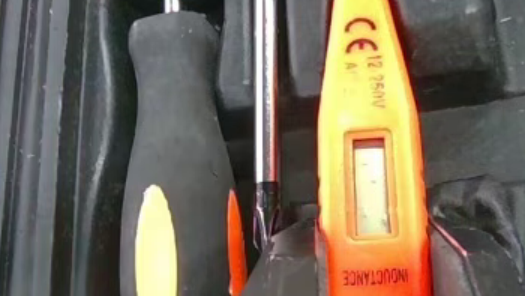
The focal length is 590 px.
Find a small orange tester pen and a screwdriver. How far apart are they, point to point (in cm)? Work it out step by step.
Small orange tester pen: pixel (374, 220), depth ≈ 9.2 cm
Screwdriver: pixel (180, 247), depth ≈ 10.7 cm
Difference in the image plane ≈ 3.4 cm
Depth difference = 10.7 − 9.2 = 1.5 cm
Distance = √(difference in the image plane² + depth difference²) = √(3.4² + 1.5²) = 3.7 cm
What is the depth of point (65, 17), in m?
0.12
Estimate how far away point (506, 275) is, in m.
0.08
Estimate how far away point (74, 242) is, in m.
0.11
